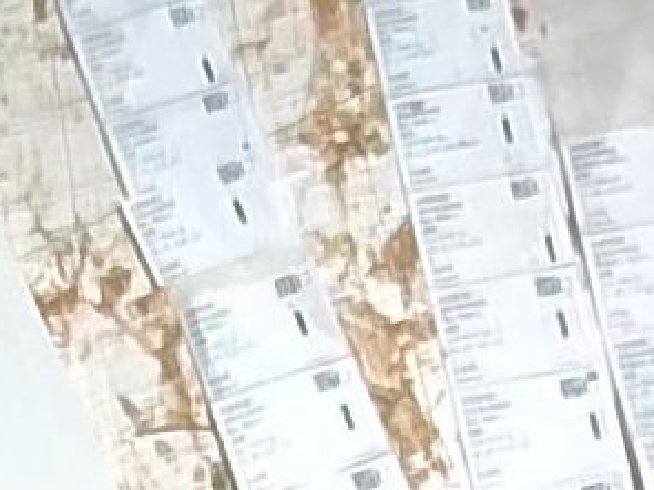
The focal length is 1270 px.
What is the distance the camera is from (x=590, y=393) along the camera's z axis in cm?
50.6

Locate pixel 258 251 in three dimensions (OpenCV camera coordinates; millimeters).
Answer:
(-27, 3, 508)

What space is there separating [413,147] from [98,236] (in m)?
0.133

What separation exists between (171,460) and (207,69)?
0.535ft

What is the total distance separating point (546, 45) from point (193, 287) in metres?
0.180

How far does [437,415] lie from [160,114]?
0.540 feet

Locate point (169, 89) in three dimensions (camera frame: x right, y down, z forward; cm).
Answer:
(-6.5, -6.4, 52.5)

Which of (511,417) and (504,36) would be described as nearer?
(511,417)

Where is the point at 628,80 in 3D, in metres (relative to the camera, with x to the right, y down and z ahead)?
(0.122, -0.066, 0.549)

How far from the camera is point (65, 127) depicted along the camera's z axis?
0.519m

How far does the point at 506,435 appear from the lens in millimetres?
497

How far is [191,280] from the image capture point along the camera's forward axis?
497 mm

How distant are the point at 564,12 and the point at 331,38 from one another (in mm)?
97

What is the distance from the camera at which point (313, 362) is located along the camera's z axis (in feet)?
1.631

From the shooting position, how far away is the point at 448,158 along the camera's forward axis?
53.1 cm

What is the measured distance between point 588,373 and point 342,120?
0.141 m

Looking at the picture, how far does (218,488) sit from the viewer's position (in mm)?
479

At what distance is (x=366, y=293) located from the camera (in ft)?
1.673

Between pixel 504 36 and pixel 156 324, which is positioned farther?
pixel 504 36

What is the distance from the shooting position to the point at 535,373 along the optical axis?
50.8 centimetres
